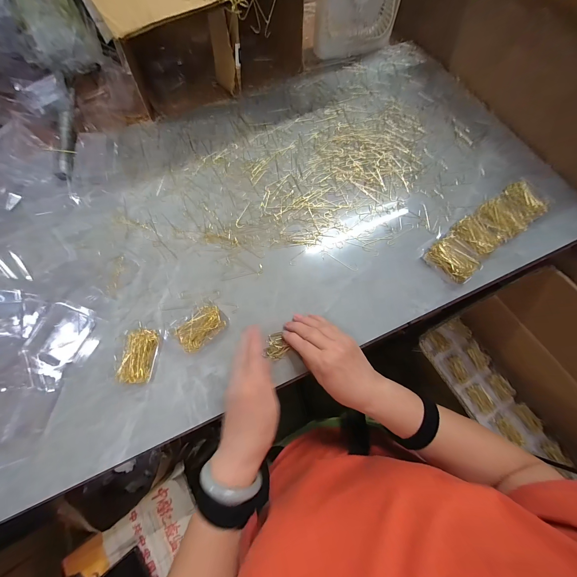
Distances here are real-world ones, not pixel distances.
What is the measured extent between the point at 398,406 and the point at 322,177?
402 mm

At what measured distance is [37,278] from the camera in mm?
387

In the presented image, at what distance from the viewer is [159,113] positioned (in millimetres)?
539

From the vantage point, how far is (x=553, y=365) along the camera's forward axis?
0.58 meters

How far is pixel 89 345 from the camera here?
369 millimetres

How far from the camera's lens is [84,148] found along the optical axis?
18.80 inches

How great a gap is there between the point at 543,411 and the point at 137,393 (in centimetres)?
93.0

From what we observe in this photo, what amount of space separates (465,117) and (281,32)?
1.479 ft

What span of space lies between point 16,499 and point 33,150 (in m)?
0.56

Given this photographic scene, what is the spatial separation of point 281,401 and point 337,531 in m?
0.29

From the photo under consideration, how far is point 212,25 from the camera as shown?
466 mm

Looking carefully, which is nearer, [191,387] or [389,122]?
[191,387]

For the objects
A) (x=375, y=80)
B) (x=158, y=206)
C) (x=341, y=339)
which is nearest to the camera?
(x=341, y=339)

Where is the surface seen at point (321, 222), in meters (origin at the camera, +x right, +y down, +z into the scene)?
(0.058, -0.117, 0.439)

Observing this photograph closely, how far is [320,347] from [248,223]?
0.25 meters

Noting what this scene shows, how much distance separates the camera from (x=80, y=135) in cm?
47.4

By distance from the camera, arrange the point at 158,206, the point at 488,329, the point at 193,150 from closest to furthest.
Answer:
the point at 158,206
the point at 193,150
the point at 488,329

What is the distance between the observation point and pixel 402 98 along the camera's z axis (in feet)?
1.82

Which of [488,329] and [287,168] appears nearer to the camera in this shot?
[287,168]

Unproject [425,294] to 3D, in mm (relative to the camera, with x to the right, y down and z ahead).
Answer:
(216, 9, 390)

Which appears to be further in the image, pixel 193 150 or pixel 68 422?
pixel 193 150

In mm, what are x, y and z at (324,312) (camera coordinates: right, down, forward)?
(55, 36, 379)

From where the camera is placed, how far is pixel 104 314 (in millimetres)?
385
